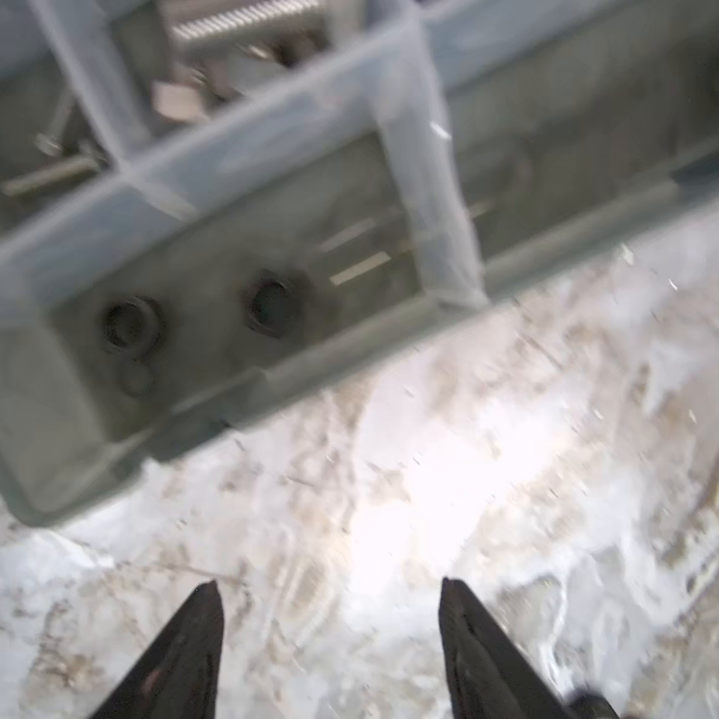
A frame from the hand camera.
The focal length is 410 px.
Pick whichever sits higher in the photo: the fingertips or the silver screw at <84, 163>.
the silver screw at <84, 163>
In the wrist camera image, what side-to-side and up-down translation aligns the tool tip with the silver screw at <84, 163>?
left: 8.5 cm, then up: 8.7 cm
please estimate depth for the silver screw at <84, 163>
roughly 14.2 cm
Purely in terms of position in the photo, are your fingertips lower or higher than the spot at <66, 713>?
higher
